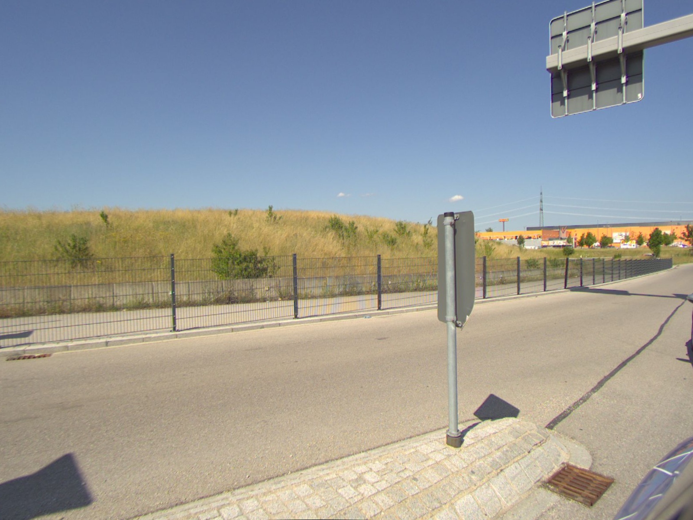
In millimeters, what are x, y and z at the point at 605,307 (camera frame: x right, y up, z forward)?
(7377, -1308, 12776)

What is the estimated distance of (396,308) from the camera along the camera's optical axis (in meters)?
10.6

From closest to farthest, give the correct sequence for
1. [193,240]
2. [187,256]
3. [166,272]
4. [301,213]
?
[166,272] < [187,256] < [193,240] < [301,213]

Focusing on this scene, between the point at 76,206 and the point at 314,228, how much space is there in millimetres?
13469

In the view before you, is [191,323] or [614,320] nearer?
[191,323]

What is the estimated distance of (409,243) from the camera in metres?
31.1

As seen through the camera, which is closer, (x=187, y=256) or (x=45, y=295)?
(x=45, y=295)

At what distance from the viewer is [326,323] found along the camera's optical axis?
28.5 ft

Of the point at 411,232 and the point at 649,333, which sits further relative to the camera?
the point at 411,232

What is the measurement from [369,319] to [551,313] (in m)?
5.08

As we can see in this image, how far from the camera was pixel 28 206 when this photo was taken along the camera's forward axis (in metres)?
22.2

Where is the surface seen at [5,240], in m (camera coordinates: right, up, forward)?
(-13.72, 0.76, 16.53)

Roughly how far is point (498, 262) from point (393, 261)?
45.3 feet

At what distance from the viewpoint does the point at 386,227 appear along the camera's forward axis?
119 ft

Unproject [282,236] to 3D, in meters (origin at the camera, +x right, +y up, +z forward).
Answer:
(-3.36, 1.18, 22.32)

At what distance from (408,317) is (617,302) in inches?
339

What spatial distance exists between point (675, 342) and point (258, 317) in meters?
7.85

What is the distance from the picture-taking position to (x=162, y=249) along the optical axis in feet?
53.7

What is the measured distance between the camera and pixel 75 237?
1482 centimetres

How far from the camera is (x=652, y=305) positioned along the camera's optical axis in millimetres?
13676

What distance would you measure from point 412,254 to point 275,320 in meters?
20.8

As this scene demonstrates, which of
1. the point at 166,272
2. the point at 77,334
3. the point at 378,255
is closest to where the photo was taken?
the point at 77,334

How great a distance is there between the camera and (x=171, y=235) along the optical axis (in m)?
19.1
